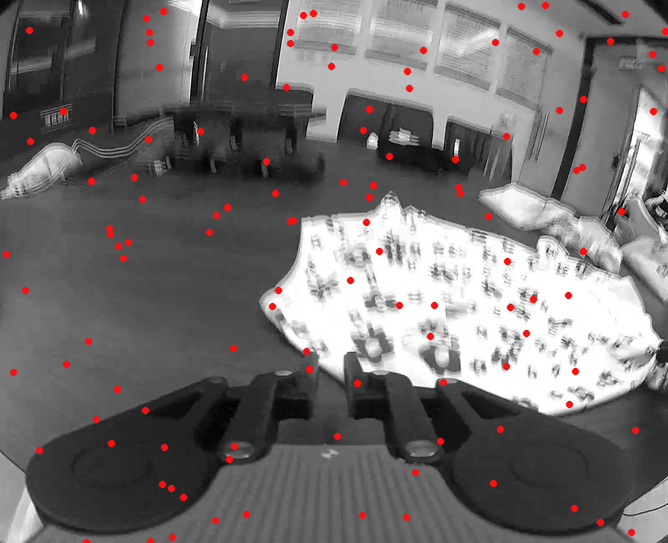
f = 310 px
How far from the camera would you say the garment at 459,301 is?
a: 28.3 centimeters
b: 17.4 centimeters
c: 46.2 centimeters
a
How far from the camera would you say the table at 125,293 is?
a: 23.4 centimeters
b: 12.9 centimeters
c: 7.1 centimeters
a
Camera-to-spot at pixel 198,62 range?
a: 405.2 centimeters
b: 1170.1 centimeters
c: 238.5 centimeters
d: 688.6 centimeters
c
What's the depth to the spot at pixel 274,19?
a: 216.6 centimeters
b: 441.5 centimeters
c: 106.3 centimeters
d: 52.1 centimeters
a
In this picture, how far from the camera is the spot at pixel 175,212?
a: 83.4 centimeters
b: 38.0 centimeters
b
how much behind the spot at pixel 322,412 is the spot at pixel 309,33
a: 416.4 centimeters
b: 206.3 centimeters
b
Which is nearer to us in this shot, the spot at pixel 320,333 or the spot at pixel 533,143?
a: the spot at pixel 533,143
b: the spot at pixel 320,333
b
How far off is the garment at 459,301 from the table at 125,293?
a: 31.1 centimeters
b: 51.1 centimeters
a
